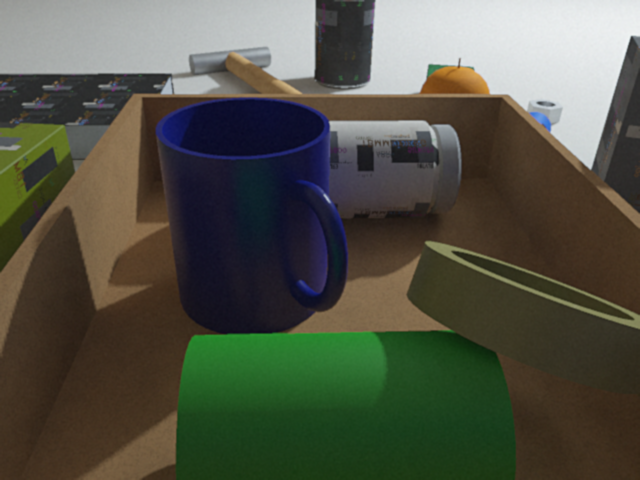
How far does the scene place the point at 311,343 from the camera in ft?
0.68

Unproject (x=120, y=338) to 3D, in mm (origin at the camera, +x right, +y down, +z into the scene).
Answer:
(-109, 54, 309)

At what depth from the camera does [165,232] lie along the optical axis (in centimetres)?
40.4

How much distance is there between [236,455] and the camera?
0.18 metres

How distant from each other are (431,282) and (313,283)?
108 mm

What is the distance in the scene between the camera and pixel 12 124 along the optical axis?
396 millimetres

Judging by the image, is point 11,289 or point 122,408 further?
point 122,408

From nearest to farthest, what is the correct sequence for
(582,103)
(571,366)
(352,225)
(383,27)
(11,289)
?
(571,366)
(11,289)
(352,225)
(582,103)
(383,27)

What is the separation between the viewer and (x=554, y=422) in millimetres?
264

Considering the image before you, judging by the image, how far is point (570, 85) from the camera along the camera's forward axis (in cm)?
74.4

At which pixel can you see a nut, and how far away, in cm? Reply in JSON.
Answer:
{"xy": [546, 109], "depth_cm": 60.9}

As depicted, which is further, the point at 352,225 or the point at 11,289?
the point at 352,225

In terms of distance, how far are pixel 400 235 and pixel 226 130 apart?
147mm

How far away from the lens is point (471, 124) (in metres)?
0.46

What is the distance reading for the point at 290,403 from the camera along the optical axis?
0.612ft

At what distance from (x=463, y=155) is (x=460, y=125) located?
27mm

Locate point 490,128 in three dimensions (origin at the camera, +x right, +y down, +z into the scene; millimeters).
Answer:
(141, -92, 465)

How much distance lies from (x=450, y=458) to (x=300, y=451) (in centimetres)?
4.9
